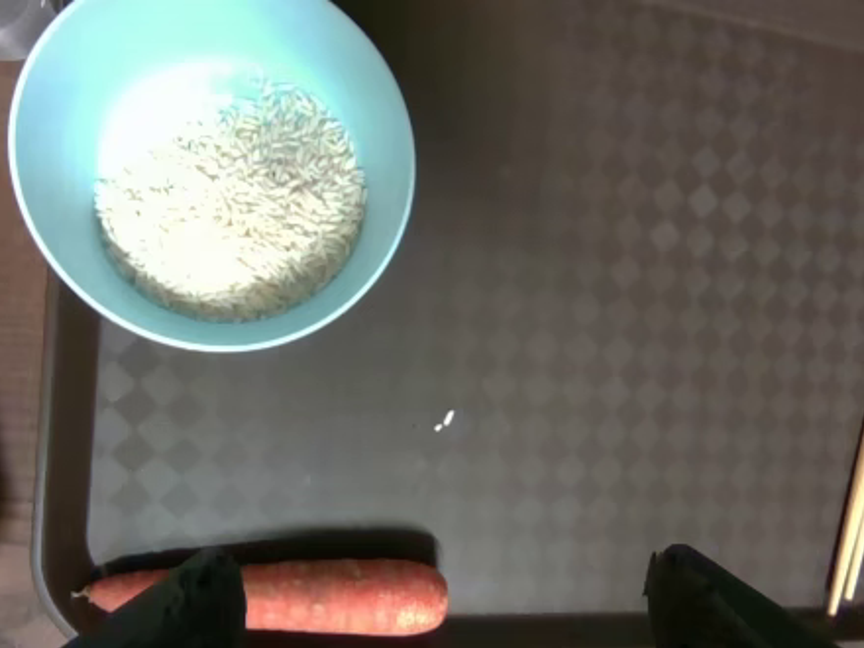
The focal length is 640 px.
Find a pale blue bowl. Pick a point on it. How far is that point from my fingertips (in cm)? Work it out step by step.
Where the fingertips would meet: pixel (434, 580), depth ~ 9.5 cm
Pale blue bowl: pixel (132, 57), depth ~ 21.2 cm
Forward = object depth - fingertip depth = 21.2 - 9.5 = 11.7 cm
Right of the fingertips ~ -10.2 cm
Down from the fingertips ~ -13.3 cm
Straight-line distance = sqrt(forward**2 + right**2 + down**2) = sqrt(11.7**2 + (-10.2)**2 + (-13.3)**2) = 20.4 cm
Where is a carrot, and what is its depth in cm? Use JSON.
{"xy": [364, 597], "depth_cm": 23.5}
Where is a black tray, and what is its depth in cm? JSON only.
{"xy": [625, 305], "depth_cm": 27.9}
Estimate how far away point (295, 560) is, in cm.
25.3
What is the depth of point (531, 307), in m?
0.269
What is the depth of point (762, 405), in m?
0.298
